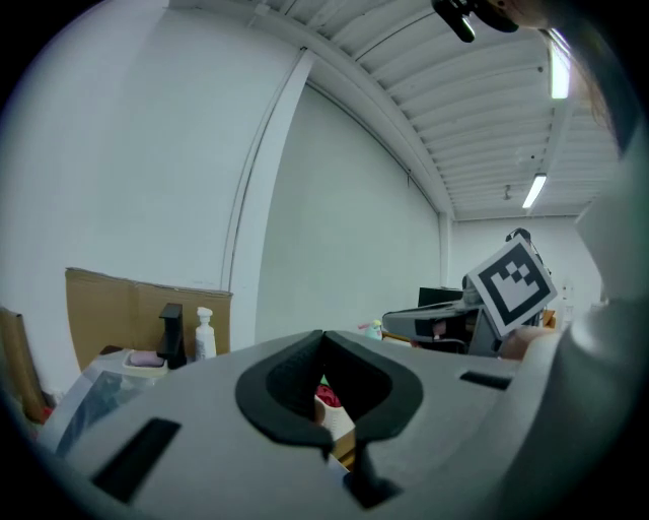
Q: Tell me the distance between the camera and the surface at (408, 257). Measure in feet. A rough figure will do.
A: 6 feet.
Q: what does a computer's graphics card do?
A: it handles drawing images and video so they can be shown on the screen.
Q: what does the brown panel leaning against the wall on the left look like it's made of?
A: it looks like it's made of cardboard.
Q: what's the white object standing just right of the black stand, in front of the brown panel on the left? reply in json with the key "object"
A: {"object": "pump bottle"}
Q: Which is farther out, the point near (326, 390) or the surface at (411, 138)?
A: The surface at (411, 138).
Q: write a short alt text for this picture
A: a fisheye view past a gripper's black jaws into a white room with a cardboard panel, a pump bottle and a black and white square marker.
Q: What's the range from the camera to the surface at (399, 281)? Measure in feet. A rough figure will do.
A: 5 feet.
